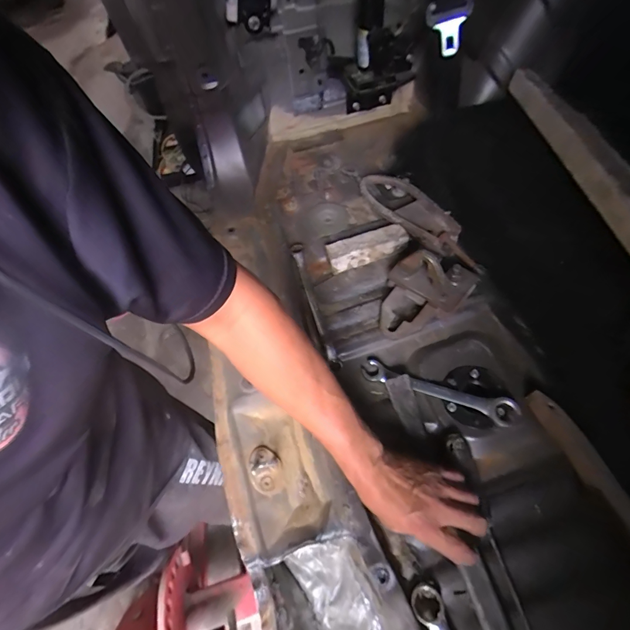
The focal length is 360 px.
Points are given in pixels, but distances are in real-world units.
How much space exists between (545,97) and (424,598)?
2.597ft

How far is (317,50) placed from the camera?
724 mm

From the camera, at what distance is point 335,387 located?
0.396 m

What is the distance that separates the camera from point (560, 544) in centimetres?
42.8

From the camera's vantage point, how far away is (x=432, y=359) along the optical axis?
55.8 centimetres

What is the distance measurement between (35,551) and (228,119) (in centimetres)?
67.9

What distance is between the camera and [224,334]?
345 millimetres

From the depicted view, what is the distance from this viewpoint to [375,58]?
0.752m

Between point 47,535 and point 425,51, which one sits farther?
point 425,51

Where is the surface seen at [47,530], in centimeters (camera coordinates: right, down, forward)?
(-19.9, 16.0, 27.0)

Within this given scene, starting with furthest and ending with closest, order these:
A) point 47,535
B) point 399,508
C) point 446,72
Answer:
point 446,72 → point 399,508 → point 47,535

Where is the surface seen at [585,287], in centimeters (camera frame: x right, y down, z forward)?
(36.8, -3.7, 49.5)

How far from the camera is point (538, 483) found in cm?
45.5

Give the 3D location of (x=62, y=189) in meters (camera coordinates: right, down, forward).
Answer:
(-0.136, -0.067, 0.196)

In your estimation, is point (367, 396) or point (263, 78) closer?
point (367, 396)

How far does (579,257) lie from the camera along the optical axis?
0.496 meters

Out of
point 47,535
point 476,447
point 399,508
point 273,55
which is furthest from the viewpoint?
point 273,55

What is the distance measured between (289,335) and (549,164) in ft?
1.654

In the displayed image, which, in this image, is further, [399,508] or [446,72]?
[446,72]

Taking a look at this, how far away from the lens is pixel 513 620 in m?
0.387

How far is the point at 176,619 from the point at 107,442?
704 mm

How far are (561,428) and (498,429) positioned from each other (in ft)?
0.239

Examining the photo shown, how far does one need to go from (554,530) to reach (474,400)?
0.168 metres
